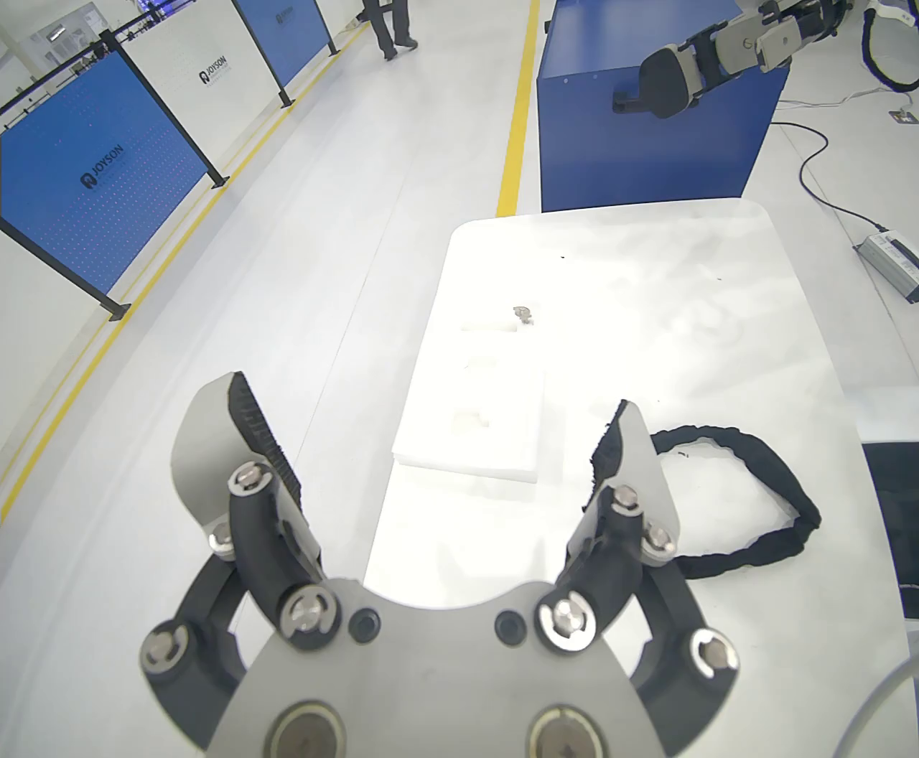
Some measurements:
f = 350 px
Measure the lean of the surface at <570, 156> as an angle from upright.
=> Roughly 2°
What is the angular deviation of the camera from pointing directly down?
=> Roughly 35°
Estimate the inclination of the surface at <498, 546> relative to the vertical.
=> Roughly 90°
